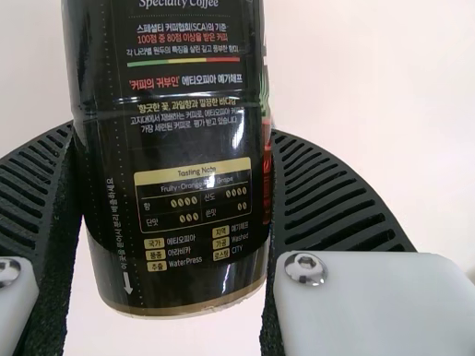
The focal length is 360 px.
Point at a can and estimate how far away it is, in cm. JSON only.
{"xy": [162, 0], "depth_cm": 8.9}
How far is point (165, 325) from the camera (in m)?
0.24
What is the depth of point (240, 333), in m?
0.24
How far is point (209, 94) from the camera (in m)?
0.09
